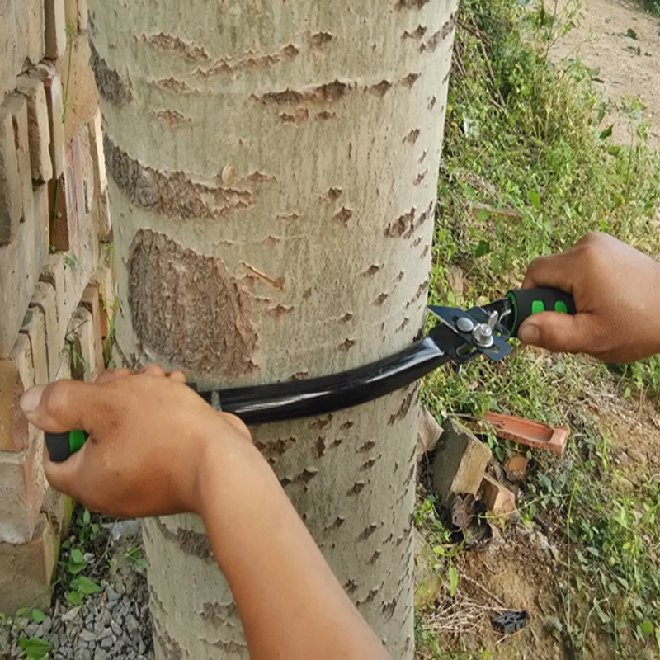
The metal tool head measures 0.057 metres across.
From the viewpoint of this photo, the metal tool head is 1.156 metres away.
